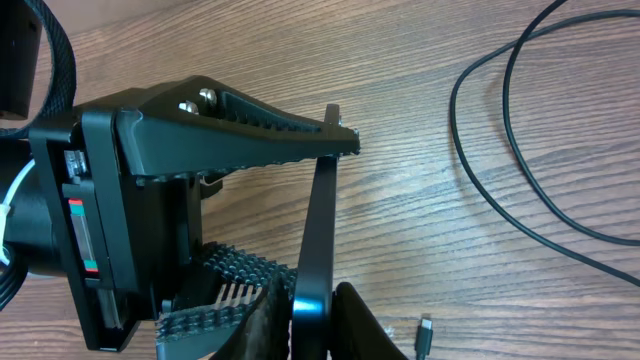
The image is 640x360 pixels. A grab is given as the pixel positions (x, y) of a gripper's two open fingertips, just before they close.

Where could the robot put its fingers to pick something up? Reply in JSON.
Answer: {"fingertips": [[477, 212], [500, 193]]}

